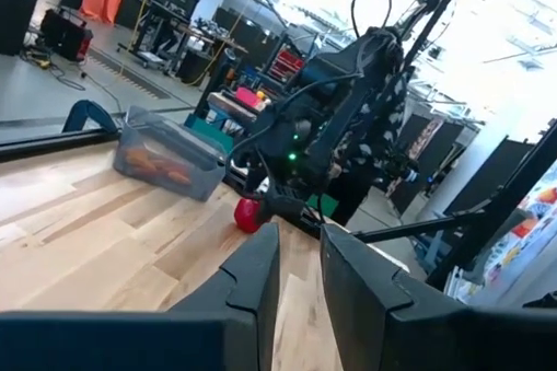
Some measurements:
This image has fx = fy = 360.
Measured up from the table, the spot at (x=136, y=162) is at 25 mm.
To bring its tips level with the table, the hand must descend 239 mm.
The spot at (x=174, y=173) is 30 mm above the table.
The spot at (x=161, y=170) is 26 mm above the table.
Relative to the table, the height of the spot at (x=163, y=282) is 0 mm.
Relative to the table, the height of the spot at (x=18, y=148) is 16 mm.
